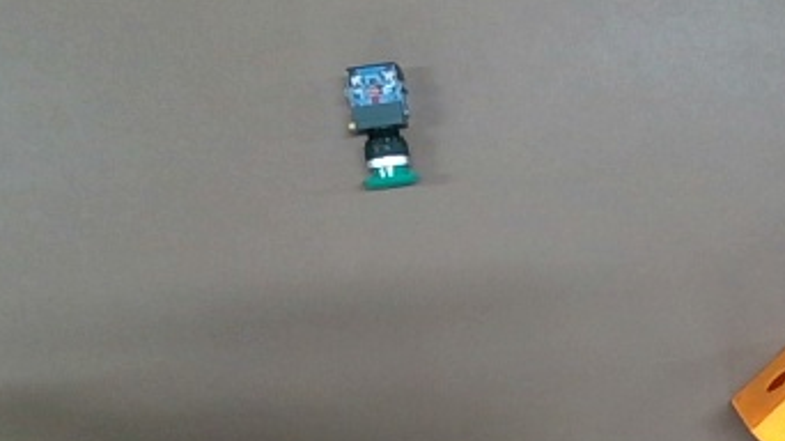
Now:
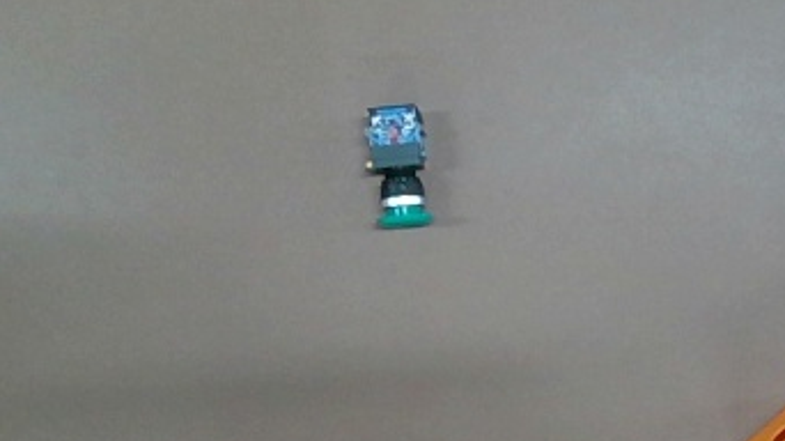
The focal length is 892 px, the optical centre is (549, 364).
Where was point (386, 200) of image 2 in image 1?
[371, 161]
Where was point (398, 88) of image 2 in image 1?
[377, 46]
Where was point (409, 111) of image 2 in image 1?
[389, 69]
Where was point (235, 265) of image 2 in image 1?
[224, 232]
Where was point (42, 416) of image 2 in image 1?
[44, 390]
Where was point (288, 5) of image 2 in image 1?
out of view
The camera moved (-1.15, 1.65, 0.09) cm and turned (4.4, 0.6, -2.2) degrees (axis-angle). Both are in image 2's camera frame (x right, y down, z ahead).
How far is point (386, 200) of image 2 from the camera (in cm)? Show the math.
Match in image 1: (371, 161)
Lens distortion: small
With the camera's turn undone = (371, 161) rotated by (-4.4, -0.6, 2.2) degrees = (370, 225)
Parallax in y = 225 - 200 = 25 px
Pixels from centre = 225 - 364 = -139 px
Depth = (focal length · move down - pixels from centre · move ahead) / parallax = (892 · 1.65 - (-139) · 0.09) / 25 = (1471.8 - (-12.51)) / 25 = 1484.31 / 25 = 59.4 cm
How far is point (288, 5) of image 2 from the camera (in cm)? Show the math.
Match in image 1: out of view, so can't triangulate
Estimated depth ≈ 59.9 cm
